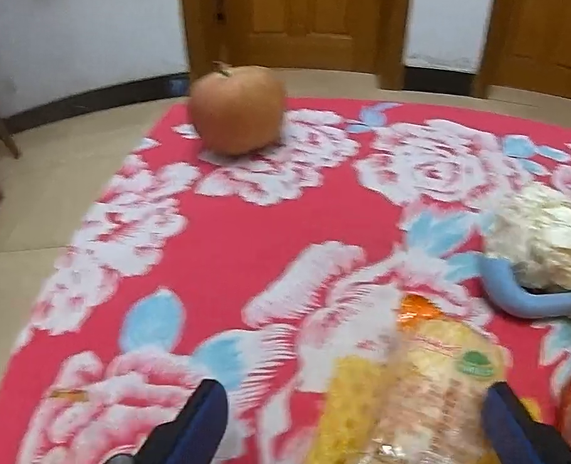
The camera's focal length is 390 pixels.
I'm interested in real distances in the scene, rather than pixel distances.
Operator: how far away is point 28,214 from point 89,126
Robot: around 63 cm
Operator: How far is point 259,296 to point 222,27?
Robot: around 199 cm
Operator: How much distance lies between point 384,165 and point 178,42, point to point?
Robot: around 167 cm
